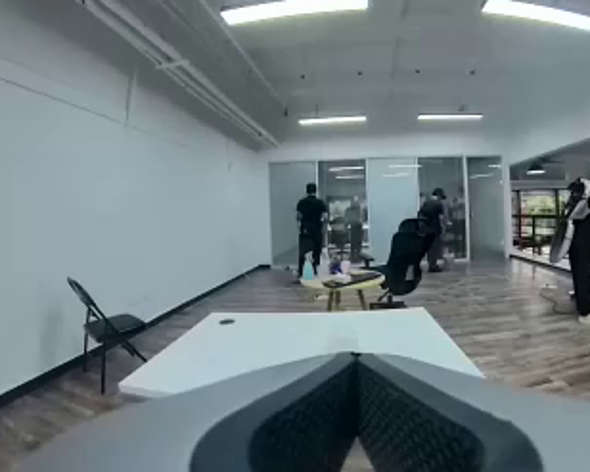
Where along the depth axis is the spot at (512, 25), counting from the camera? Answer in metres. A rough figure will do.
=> 2.6
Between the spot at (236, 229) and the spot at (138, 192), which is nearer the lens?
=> spot at (138, 192)
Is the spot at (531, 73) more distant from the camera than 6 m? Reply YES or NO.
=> NO
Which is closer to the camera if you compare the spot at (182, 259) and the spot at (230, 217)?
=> spot at (182, 259)
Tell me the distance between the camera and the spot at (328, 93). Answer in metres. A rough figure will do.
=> 5.5
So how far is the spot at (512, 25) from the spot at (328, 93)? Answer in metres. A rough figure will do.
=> 3.6
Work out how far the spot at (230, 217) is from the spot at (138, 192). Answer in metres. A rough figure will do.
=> 2.2
